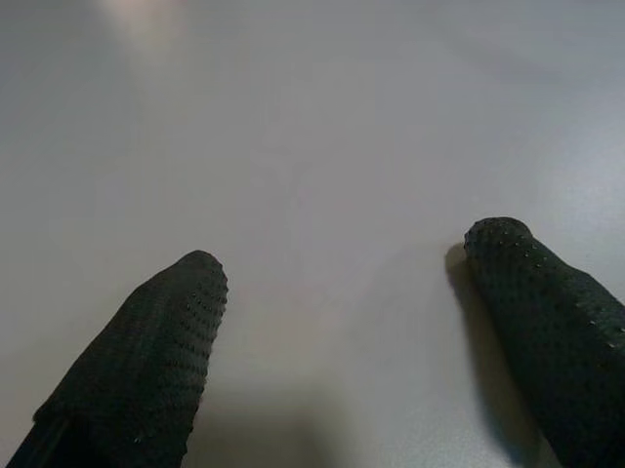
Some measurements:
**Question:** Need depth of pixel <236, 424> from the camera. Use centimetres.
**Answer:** 8.1 cm

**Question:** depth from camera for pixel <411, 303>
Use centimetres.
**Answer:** 9.5 cm

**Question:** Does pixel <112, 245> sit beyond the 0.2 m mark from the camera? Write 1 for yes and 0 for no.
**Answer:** 0

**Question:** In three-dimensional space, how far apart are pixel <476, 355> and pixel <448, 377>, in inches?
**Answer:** 0.3 in

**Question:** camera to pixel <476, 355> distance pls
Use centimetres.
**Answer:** 8.6 cm

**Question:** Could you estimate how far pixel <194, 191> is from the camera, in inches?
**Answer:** 4.9 in

